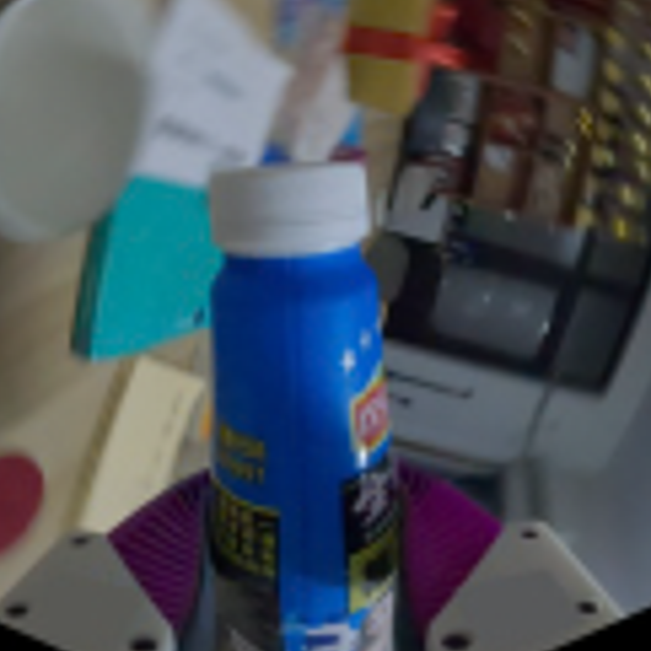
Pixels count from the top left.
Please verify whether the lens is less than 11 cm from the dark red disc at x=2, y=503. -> No.
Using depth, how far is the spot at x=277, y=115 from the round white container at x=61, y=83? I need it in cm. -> 37.5
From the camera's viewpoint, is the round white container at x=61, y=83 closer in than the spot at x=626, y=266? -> Yes.
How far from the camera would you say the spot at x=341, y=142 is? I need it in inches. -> 28.4
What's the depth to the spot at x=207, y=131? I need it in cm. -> 33.5
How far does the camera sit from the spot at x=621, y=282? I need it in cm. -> 309.7
